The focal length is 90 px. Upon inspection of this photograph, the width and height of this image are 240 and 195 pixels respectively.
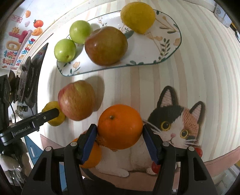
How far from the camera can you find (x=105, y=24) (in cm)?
16.1

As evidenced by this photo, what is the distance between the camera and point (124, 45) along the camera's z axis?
114 mm

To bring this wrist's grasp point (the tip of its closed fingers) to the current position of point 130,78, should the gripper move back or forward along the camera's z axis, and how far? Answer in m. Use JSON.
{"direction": "forward", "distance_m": 0.023}

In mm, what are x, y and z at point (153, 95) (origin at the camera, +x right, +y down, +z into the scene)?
(54, -11, 140)

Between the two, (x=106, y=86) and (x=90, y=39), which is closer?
(x=90, y=39)

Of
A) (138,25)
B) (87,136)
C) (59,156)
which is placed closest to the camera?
(59,156)

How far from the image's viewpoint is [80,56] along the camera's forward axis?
0.590 ft

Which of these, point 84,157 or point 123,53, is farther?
point 123,53

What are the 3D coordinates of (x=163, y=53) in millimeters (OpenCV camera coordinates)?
(67, -74, 117)

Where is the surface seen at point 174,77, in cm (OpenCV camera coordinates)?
(9.0, -4.0, 12.9)

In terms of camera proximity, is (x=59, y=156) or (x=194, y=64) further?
(x=194, y=64)

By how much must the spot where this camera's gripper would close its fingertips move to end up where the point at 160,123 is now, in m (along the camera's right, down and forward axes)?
(0.064, -0.002, 0.006)

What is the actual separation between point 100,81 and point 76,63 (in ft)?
0.255

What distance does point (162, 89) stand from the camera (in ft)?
0.446

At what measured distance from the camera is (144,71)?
0.477 ft

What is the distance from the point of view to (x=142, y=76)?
146 mm

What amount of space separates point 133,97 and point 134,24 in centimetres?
12.5

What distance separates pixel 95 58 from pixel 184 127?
0.174 m

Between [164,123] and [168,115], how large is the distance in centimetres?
1.3

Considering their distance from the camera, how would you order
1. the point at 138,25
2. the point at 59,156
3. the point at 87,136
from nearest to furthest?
1. the point at 59,156
2. the point at 87,136
3. the point at 138,25

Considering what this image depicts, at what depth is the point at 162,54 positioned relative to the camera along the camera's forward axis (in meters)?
0.120

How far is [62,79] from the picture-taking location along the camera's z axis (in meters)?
0.206

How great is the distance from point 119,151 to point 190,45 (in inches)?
9.76

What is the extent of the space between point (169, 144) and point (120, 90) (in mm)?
115

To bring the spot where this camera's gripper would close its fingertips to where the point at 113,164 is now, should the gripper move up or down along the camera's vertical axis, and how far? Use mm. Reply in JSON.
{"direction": "down", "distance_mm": 91}

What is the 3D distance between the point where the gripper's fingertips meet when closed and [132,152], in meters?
0.060

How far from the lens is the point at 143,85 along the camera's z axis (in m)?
0.146
